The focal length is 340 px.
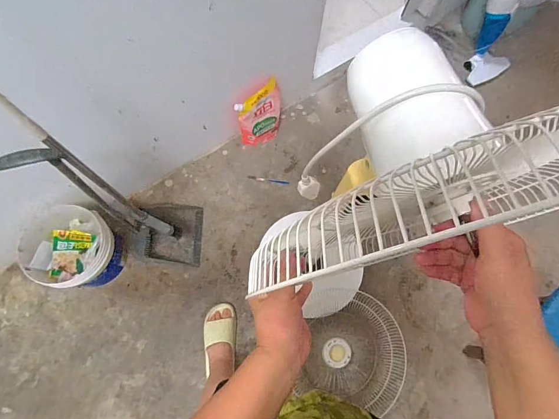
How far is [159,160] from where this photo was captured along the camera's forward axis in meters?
1.231

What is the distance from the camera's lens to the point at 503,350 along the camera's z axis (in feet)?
0.933

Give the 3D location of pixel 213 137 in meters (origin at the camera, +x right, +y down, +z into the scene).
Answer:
(-0.256, -0.276, 1.298)

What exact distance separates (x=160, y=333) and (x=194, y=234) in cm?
35.7

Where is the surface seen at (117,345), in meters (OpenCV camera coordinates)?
(-0.536, 0.450, 1.124)

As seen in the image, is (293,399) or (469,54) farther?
(469,54)

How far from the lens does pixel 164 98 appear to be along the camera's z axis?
1085mm

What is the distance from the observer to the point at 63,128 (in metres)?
0.914

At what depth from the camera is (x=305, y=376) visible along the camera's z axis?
1.123 metres

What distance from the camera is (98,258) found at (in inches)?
40.71

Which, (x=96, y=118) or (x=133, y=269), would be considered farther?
(x=133, y=269)

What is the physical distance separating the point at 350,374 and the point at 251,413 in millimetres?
917

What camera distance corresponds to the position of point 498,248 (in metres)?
0.282

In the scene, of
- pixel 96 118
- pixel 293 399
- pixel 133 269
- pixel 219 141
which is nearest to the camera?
pixel 293 399

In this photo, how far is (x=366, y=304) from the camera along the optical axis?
117.0 cm

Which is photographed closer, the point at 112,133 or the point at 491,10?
the point at 112,133

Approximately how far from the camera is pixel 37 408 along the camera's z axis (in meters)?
1.062

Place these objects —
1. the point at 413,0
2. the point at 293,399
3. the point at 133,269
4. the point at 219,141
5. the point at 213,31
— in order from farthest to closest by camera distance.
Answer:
the point at 413,0, the point at 219,141, the point at 133,269, the point at 213,31, the point at 293,399

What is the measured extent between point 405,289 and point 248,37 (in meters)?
1.047

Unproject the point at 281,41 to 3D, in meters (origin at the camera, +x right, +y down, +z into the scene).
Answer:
(0.006, -0.596, 1.189)

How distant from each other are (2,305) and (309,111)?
1.332 meters

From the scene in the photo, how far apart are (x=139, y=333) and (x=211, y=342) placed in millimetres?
247

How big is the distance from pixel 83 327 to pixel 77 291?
0.120 meters
